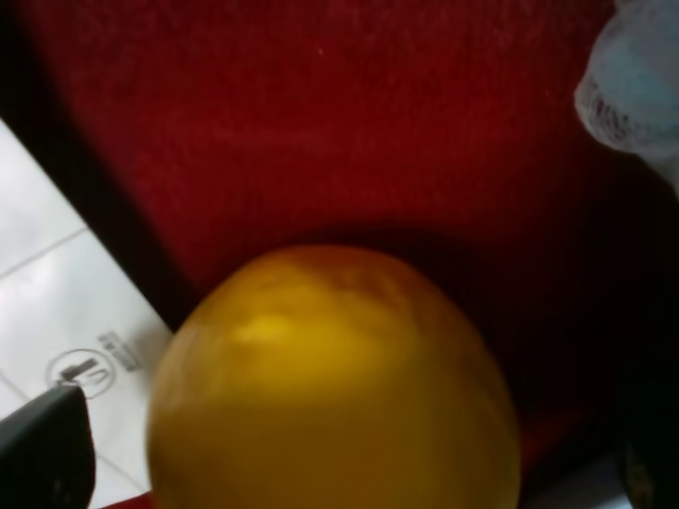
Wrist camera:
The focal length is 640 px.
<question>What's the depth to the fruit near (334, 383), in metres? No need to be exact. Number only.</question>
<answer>0.10</answer>
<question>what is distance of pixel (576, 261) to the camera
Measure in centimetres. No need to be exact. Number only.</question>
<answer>14</answer>
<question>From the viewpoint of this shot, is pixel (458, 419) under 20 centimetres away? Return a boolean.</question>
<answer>true</answer>
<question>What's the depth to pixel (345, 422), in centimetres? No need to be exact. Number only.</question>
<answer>10</answer>
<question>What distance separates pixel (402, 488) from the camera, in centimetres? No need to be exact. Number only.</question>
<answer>10</answer>
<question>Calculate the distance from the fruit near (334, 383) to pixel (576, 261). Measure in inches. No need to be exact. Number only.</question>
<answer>3</answer>
